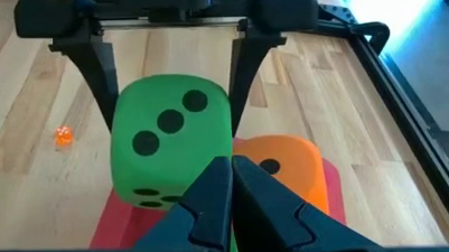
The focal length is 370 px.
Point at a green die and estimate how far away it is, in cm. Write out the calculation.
Location: (171, 120)
Edges: (111, 142), (232, 142)
Size in pixels = 232 - 111 = 121 px
Actual size ≈ 7.6 cm
Depth = focal length · actual size / size in pixels = 370 · 7.6 / 121 = 23.2 cm
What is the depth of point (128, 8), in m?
0.18
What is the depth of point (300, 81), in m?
0.54
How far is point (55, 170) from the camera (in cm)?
35.8
